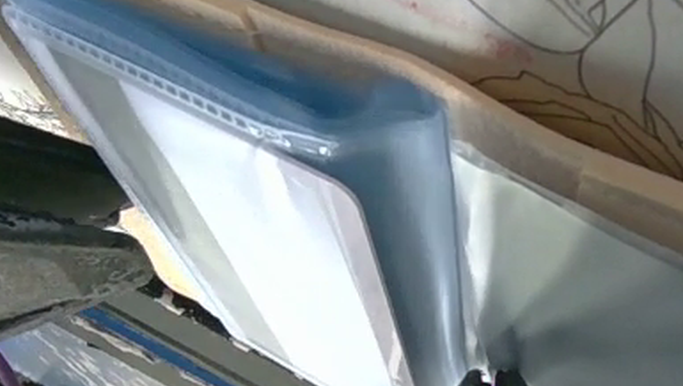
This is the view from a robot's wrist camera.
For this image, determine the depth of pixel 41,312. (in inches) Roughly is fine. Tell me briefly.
5 inches, roughly.
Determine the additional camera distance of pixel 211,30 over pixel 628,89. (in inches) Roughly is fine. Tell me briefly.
About 1 inch further away.
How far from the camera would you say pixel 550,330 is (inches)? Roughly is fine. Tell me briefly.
The depth is 4 inches.
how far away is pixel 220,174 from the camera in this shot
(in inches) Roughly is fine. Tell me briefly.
Pixel 220,174 sits about 4 inches away.
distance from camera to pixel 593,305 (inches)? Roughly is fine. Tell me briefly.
Roughly 4 inches from the viewpoint.
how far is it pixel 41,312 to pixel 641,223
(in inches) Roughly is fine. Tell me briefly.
That's roughly 4 inches.
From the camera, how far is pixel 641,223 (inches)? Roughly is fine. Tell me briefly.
The depth is 3 inches.
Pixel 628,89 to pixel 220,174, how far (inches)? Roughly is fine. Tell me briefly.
It's about 2 inches.
